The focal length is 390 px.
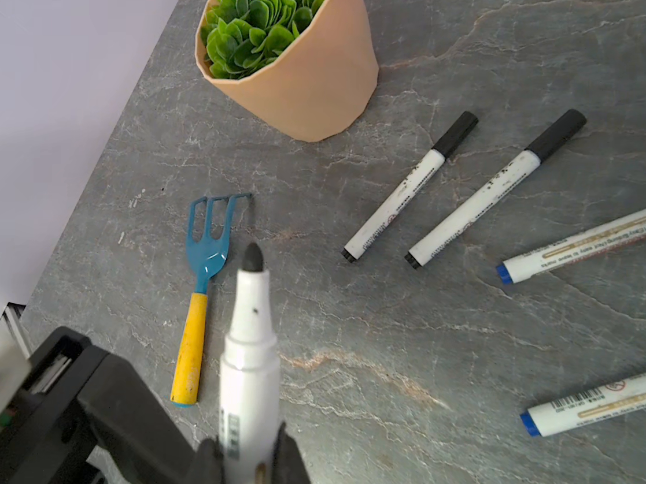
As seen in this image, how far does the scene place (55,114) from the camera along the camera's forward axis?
54.2 centimetres

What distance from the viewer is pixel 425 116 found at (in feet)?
1.136

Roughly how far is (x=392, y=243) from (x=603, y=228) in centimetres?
12.4

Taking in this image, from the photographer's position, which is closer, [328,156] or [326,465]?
[326,465]

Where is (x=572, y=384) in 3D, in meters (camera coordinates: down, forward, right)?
(0.077, 0.258, 0.139)

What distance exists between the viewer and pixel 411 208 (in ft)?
1.079

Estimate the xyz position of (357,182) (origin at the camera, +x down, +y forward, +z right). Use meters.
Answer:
(-0.050, 0.357, 0.027)

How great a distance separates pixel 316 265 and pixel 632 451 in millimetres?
215

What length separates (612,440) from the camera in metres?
0.244

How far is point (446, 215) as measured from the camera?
31.6 cm

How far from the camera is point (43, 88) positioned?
517 mm

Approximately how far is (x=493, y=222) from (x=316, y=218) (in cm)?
13.9

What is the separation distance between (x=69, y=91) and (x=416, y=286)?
581 mm

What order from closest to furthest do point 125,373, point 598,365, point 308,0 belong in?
point 125,373
point 598,365
point 308,0

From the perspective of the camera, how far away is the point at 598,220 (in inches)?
10.86

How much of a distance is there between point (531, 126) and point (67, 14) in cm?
60.8

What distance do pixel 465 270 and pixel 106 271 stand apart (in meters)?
0.443

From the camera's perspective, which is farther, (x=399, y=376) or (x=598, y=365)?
(x=399, y=376)

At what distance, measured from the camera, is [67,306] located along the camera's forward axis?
0.514 m

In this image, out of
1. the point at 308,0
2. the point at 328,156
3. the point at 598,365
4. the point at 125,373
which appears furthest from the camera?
the point at 328,156

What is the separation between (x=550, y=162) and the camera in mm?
296

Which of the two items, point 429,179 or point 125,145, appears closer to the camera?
point 429,179

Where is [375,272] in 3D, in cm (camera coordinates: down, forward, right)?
(2.3, 32.7, 3.8)
